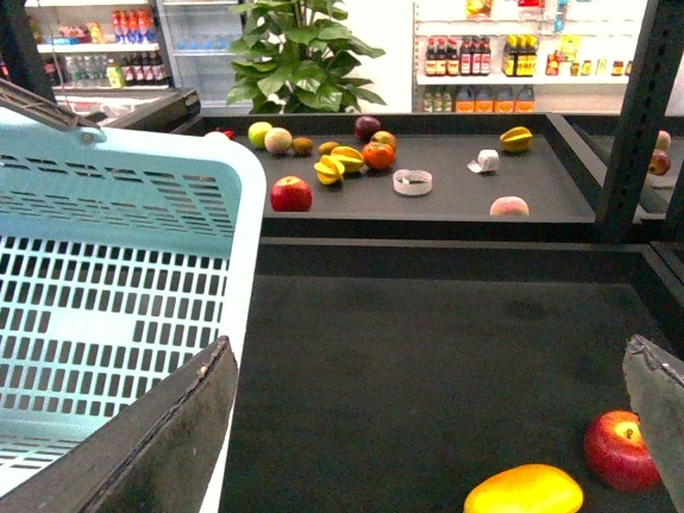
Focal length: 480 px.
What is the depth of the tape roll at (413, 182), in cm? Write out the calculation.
Physical size ≈ 9.5 cm
Opposite edges: (393, 183), (432, 183)
Size in the image = 432 − 393 = 39 px
Depth = focal length × physical size ÷ size in the image = 480 × 9.5 ÷ 39 = 116.9 cm
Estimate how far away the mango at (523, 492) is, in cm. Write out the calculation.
Physical size ≈ 11.3 cm
Opposite edges: (470, 492), (582, 492)
Size in the image = 582 − 470 = 112 px
Depth = focal length × physical size ÷ size in the image = 480 × 11.3 ÷ 112 = 48.4 cm
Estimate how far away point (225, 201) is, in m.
0.38
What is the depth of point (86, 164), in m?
0.34
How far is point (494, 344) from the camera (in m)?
0.70
